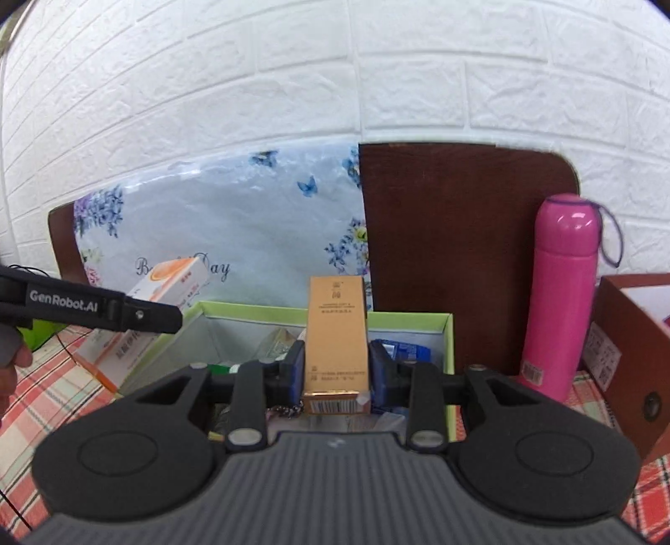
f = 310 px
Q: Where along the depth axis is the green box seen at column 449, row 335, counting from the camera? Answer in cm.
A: 24 cm or so.
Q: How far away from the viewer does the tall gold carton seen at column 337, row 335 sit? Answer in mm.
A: Estimated at 134 mm.
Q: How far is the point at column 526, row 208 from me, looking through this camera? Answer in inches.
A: It's 10 in away.
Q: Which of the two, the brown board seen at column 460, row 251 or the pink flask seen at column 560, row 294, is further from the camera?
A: I'd go with the brown board.
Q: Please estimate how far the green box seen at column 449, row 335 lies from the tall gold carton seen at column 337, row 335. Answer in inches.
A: approx 6 in
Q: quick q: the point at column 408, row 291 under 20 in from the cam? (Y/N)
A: Y.
